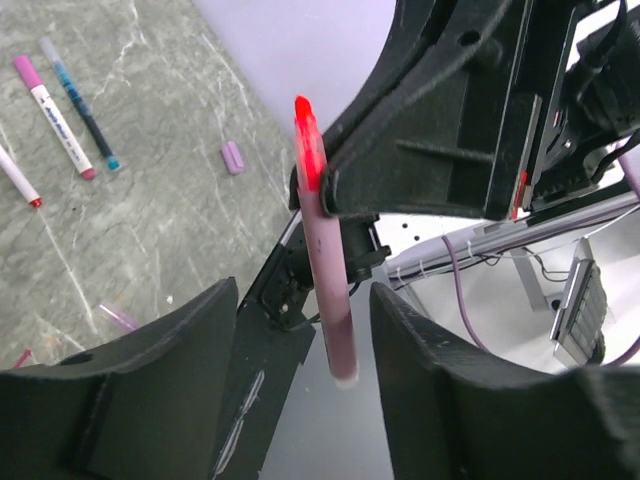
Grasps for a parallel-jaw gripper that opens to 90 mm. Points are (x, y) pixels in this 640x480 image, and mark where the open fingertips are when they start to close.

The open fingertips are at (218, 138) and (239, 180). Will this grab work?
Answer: Yes

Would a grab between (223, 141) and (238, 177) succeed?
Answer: Yes

